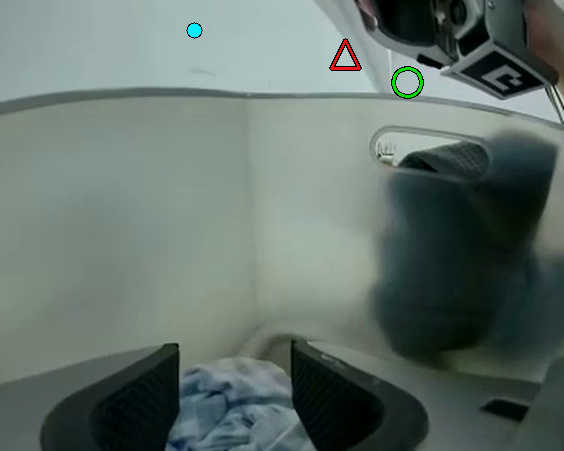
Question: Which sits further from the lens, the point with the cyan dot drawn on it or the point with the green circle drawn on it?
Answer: point with the green circle drawn on it

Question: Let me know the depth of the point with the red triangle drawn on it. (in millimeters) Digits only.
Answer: 939

